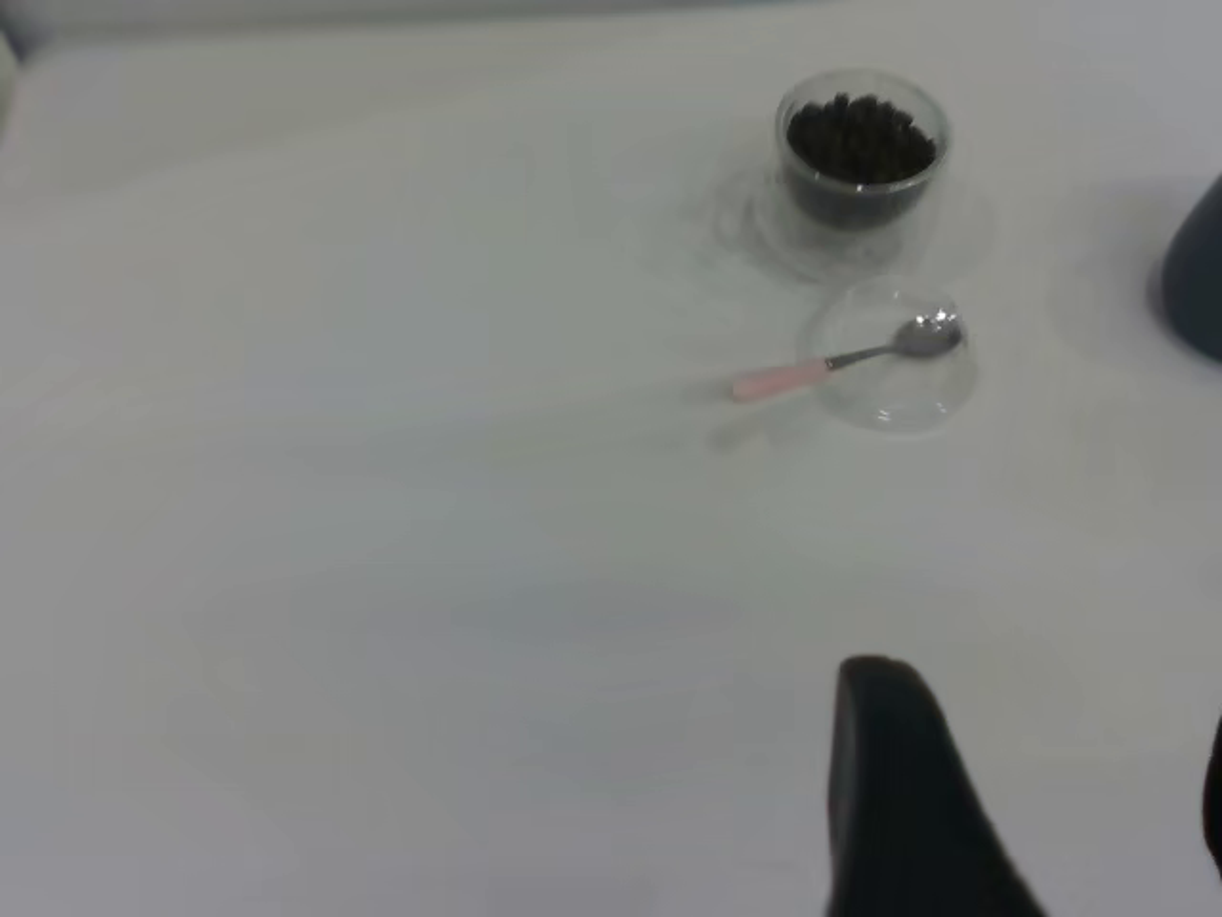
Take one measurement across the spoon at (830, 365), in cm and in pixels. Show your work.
Real size ~ 12.7 cm
Endpoints: (732, 395), (960, 327)
Size in the image = sqrt((960 - 732)**2 + (395 - 327)**2) = 238 px
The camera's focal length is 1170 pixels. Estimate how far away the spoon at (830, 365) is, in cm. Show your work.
Depth = focal length * real size / size in the image = 1170 * 12.7 / 238 = 62.4 cm
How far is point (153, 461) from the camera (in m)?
0.566
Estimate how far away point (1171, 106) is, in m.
0.693
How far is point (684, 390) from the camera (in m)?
0.590
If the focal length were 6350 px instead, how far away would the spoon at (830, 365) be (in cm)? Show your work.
Depth = focal length * real size / size in the image = 6350 * 12.7 / 238 = 338.8 cm
